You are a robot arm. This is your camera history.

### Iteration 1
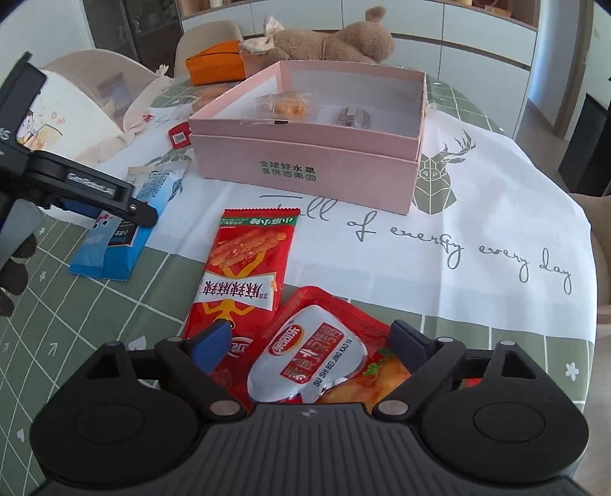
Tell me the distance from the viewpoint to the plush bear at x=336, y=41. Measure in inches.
14.2

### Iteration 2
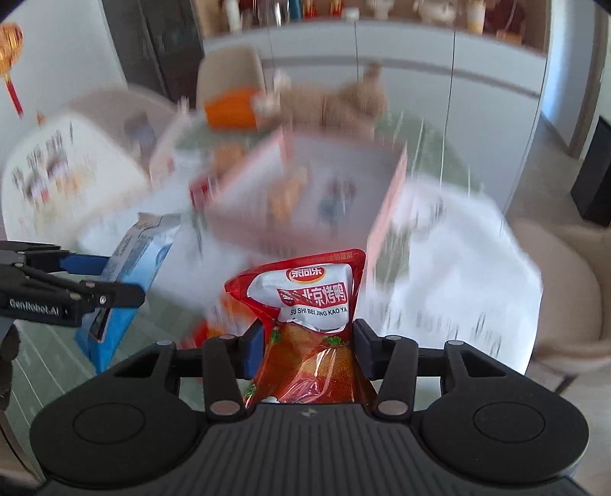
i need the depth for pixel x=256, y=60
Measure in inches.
43.4
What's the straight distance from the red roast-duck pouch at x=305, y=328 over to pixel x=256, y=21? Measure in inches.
61.7

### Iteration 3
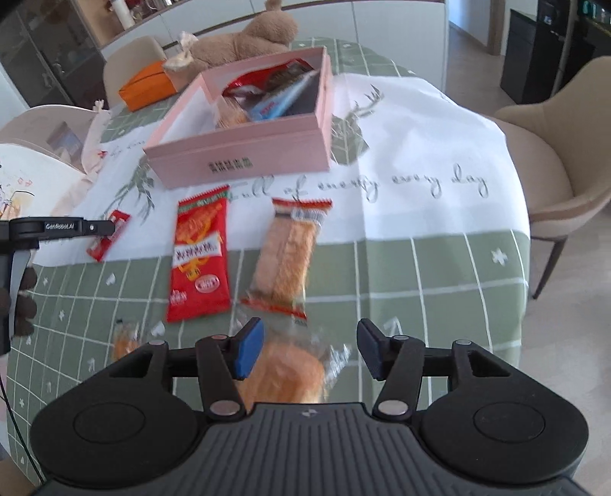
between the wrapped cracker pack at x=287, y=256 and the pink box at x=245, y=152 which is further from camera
pink box
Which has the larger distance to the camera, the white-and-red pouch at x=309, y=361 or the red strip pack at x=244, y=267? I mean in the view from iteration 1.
red strip pack
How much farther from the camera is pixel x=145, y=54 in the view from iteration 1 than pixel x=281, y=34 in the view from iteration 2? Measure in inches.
6.9
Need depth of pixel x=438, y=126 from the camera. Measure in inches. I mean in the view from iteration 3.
11.0
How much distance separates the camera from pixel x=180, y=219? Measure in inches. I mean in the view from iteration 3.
10.8
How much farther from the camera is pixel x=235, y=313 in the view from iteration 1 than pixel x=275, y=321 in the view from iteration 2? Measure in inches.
1.1
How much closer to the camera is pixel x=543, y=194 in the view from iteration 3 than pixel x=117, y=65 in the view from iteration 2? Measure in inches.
30.9
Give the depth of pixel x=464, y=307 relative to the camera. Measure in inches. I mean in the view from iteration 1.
6.4
